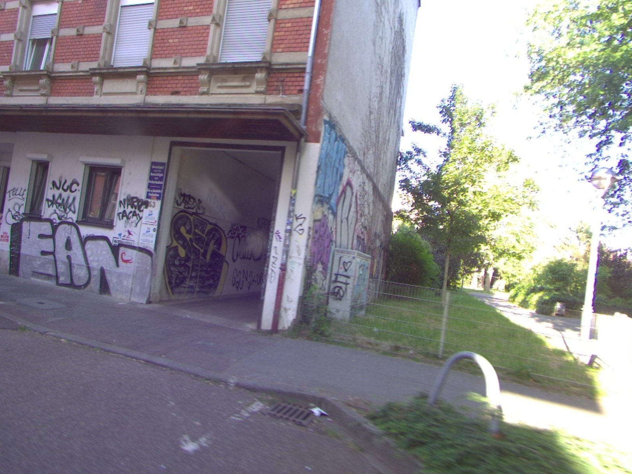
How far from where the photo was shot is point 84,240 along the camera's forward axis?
28.1 feet

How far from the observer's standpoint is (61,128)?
841 cm

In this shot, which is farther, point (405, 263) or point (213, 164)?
point (405, 263)

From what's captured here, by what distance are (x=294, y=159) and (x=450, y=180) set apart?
922 centimetres

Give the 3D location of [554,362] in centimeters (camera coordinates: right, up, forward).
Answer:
(450, -229, 749)

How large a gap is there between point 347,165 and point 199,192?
3.56 meters

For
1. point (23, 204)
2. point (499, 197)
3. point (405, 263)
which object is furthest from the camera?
point (405, 263)

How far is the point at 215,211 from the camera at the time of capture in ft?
32.7

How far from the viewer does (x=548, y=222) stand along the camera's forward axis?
142 feet

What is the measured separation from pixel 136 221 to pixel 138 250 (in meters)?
0.62

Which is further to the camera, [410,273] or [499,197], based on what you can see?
[410,273]

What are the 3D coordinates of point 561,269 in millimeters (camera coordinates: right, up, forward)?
(15014, -1911, 24407)

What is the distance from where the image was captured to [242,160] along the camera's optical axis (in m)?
10.6

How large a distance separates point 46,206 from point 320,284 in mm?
6869

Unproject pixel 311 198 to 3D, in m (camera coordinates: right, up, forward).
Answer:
(-0.09, 0.68, 7.12)

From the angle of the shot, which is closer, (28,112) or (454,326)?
(28,112)

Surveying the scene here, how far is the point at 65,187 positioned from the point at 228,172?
12.5ft

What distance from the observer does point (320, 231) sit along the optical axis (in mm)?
7714

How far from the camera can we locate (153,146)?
27.0 feet

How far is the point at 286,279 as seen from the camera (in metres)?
7.08

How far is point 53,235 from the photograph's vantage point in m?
8.81

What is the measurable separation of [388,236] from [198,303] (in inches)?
417

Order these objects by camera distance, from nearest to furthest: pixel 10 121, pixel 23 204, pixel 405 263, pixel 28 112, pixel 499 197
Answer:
pixel 28 112
pixel 10 121
pixel 23 204
pixel 499 197
pixel 405 263
